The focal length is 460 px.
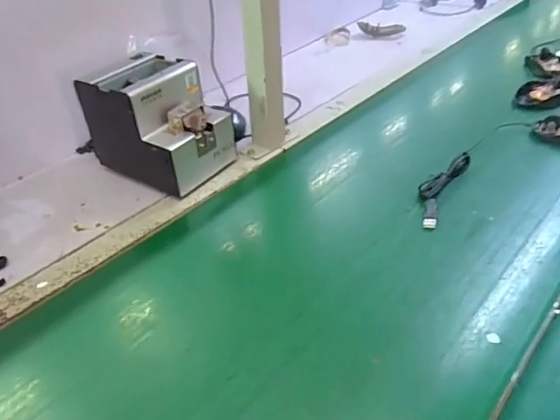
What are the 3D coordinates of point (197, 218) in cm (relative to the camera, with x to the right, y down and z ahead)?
(-11.8, 1.2, 65.3)

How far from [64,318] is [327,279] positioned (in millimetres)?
415

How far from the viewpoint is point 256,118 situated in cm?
69.5

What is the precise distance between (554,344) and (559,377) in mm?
38

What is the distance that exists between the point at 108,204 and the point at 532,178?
0.588m

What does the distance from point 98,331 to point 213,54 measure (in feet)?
1.920

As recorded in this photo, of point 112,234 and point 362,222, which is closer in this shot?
point 112,234

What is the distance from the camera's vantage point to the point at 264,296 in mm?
725

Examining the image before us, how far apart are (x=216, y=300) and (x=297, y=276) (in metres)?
0.140

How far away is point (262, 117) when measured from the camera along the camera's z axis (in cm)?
69.2

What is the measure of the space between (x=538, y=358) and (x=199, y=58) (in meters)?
0.745

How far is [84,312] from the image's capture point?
522 millimetres

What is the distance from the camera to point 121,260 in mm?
561

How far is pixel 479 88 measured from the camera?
2.851 ft

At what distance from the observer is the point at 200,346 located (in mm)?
666

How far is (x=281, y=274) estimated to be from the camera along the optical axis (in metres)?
0.740

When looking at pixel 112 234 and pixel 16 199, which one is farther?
pixel 16 199

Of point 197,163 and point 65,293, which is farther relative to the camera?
point 197,163

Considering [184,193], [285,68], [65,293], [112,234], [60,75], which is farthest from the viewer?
[285,68]

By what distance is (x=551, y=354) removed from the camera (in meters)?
0.425

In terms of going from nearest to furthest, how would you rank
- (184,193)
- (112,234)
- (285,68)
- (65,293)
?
(65,293) < (112,234) < (184,193) < (285,68)

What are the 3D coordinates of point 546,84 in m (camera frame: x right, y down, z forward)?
(0.452, -0.213, 0.825)

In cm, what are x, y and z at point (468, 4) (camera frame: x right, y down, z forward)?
(51.9, -56.8, 132.3)
